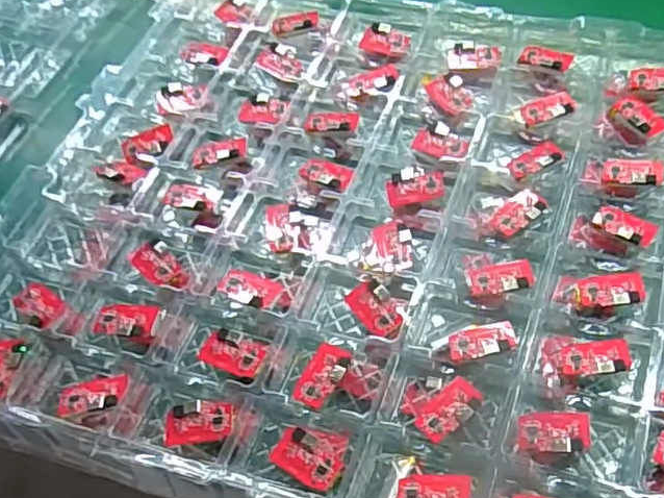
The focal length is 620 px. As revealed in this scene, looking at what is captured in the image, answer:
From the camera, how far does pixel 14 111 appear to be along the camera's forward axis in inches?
21.61

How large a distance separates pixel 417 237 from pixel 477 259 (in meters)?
0.040

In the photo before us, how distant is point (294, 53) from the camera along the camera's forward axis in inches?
19.64

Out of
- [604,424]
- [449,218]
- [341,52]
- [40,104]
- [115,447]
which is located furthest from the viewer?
[40,104]

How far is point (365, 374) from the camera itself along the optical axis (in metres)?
0.345

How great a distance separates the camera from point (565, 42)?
0.453 m

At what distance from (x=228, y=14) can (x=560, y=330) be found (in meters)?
0.369

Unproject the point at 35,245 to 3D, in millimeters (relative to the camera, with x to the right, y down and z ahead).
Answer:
(-180, 3, 440)

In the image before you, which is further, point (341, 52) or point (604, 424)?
point (341, 52)

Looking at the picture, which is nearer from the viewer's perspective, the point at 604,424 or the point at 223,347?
the point at 604,424

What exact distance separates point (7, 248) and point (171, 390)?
0.484ft

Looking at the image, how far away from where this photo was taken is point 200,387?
359 millimetres

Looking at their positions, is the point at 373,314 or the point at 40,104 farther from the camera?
the point at 40,104

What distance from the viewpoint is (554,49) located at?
1.482 feet

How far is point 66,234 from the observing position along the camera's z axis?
0.448 meters

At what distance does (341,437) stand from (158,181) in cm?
22.0

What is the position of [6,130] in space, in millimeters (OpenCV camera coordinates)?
(-233, -81, 539)

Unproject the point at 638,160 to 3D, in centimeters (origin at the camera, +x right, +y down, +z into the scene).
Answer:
(19.3, -5.5, 37.4)

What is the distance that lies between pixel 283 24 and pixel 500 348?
31.6cm

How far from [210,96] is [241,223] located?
12.0cm

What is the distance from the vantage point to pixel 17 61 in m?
0.580

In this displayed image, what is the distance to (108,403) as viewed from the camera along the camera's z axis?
1.174 feet

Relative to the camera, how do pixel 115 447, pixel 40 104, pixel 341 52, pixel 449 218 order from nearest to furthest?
pixel 115 447 < pixel 449 218 < pixel 341 52 < pixel 40 104
